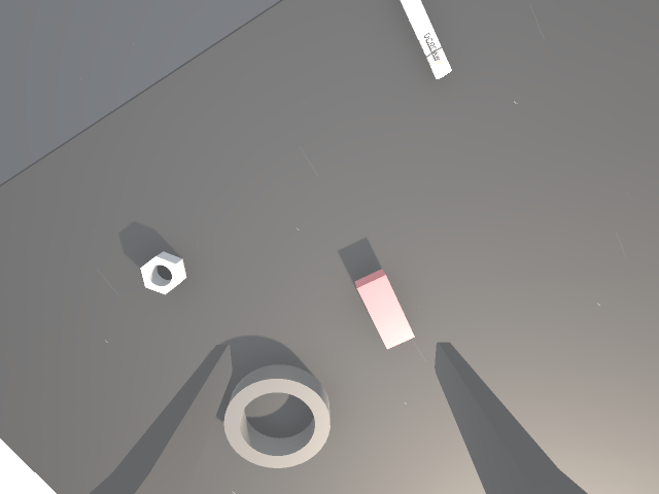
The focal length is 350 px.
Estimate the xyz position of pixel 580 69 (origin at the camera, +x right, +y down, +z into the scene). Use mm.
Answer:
(218, -154, 305)

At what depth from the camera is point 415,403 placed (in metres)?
0.38

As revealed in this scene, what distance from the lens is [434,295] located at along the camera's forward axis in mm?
352

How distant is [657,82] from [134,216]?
48.4cm

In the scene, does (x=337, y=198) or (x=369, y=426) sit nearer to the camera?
(x=337, y=198)

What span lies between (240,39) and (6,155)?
4.430 feet

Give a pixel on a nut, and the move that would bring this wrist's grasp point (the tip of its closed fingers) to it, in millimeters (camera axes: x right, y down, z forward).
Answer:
(157, 279), offset (-163, -7, 208)

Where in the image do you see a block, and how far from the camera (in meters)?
(384, 309), 0.333 meters

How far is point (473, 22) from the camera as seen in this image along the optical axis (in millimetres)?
293

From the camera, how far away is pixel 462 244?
34.0cm

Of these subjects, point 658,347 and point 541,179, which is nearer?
point 541,179

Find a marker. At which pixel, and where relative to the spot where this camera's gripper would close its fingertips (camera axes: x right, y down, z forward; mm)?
(426, 37), offset (77, -207, 162)

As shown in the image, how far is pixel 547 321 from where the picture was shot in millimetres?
364

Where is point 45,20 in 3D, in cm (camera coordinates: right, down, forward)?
(-87.7, -70.2, 108.6)

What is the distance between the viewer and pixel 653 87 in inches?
12.26

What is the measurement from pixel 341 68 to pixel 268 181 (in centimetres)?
11.5

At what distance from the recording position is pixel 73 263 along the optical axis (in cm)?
33.1

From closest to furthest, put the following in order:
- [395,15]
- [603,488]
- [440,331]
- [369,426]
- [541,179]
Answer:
[395,15] < [541,179] < [440,331] < [369,426] < [603,488]

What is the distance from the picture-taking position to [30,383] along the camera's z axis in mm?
360

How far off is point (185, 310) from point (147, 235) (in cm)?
8.1
